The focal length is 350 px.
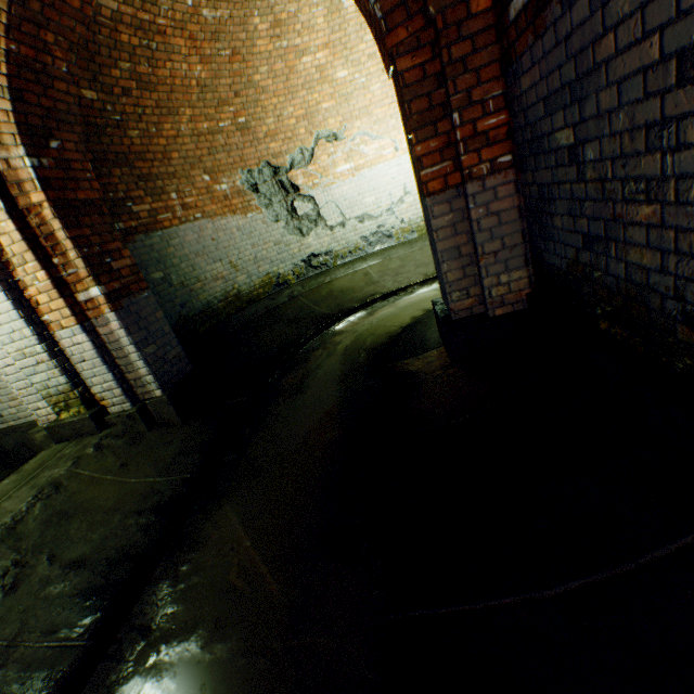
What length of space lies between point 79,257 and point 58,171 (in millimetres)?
794

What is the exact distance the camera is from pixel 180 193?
18.3ft

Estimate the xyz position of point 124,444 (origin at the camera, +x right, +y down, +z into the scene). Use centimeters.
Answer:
(-230, 100, 358)

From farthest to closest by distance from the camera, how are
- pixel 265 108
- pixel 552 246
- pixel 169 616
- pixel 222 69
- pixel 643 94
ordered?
pixel 265 108, pixel 222 69, pixel 552 246, pixel 169 616, pixel 643 94

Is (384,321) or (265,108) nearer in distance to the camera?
(384,321)

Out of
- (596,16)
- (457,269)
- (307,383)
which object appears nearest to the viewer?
(596,16)

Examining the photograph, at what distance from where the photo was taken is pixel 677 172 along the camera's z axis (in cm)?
122

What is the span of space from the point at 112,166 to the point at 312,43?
381 cm

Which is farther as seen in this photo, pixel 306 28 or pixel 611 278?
pixel 306 28

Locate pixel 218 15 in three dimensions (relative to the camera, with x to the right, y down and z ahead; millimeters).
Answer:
(-1755, -4524, 4738)

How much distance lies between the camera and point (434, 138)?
8.63ft

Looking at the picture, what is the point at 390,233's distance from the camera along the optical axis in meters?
7.69

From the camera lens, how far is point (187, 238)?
18.5 ft

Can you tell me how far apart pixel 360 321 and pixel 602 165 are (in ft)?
14.5

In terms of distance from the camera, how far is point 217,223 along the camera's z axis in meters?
6.13

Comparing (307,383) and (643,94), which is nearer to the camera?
(643,94)

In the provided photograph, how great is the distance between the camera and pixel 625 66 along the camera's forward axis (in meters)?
1.32

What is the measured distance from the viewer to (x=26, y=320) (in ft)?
11.0

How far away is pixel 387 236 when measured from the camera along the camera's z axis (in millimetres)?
7715

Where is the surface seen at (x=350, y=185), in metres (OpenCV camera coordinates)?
(0.08, -3.37, 7.26)

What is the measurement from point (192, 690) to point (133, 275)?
12.1 ft

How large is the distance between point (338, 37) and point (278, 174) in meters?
2.36

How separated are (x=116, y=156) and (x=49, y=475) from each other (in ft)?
13.2
